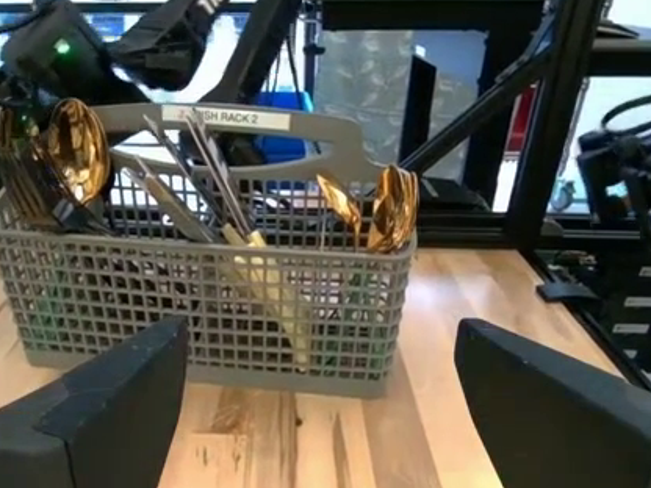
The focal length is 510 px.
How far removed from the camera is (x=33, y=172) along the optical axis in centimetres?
35.2

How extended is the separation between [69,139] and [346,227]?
228 millimetres

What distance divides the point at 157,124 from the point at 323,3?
1.910 ft

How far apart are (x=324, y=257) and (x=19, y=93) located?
0.273 metres

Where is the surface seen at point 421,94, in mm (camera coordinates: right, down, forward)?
(261, -414, 1456)

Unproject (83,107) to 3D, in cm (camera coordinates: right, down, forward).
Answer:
(-18.7, -10.6, 37.6)

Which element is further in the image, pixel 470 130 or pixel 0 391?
pixel 470 130

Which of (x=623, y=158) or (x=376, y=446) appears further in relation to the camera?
(x=623, y=158)

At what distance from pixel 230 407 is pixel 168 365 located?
0.327 meters

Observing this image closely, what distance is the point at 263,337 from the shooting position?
390 mm

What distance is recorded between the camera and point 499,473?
0.301ft

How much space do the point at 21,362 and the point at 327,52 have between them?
6.279 feet

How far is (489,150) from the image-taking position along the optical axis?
0.995 metres

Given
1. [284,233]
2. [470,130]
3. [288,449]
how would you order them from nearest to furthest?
[288,449] < [284,233] < [470,130]

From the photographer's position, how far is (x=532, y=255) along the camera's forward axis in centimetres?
63.6

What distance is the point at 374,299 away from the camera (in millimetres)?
371

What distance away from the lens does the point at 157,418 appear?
8.4 cm

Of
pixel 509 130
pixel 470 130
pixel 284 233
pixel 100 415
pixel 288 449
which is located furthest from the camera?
pixel 509 130

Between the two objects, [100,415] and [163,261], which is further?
[163,261]

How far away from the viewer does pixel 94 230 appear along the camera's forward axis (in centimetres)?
37.6

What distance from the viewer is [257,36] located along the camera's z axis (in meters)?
0.553

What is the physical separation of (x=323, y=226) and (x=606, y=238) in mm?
400

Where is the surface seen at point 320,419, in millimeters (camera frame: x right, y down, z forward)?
(-5, 137, 390)
